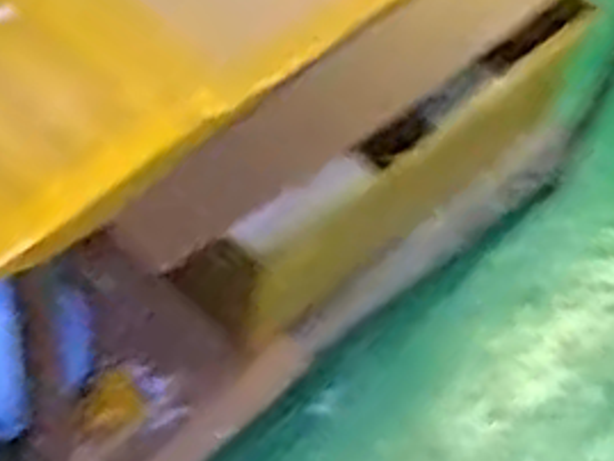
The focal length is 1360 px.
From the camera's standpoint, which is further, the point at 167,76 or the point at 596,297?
the point at 596,297

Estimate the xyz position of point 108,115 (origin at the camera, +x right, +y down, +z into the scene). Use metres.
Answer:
(-0.116, -0.068, 0.790)

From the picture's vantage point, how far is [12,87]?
0.803 metres

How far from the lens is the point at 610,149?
5.993 feet

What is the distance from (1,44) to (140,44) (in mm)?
88

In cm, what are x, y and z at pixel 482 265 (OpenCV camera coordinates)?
(21.7, 4.4, 174.9)

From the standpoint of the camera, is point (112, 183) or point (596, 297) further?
point (596, 297)

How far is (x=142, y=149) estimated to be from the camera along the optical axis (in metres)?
0.794

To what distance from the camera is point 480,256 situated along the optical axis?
174.2 cm

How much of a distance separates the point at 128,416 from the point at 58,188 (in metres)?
0.706

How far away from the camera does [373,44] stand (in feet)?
4.948

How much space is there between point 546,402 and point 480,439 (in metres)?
0.092

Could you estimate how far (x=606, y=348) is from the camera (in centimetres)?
171.4

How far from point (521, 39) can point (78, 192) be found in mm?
836

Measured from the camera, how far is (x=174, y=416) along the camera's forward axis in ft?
4.774

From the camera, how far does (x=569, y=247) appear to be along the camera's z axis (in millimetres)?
1789

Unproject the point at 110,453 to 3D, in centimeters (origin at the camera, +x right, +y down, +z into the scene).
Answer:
(-20.8, 23.8, 143.5)

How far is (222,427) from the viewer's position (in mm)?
1485

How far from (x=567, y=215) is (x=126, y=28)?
106.1 cm

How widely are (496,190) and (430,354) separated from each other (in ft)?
0.770
